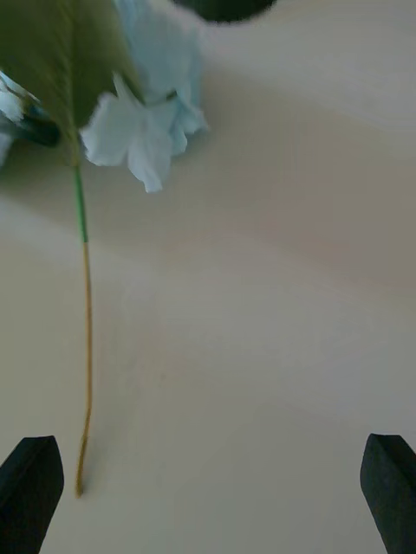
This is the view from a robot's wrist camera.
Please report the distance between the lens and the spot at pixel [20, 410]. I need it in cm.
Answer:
22
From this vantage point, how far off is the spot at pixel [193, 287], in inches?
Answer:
9
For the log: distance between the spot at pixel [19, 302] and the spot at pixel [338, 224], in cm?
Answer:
22
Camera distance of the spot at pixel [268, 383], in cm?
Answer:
21
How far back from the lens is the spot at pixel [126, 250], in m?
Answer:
0.23
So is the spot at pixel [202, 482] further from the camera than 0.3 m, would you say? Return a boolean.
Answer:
false
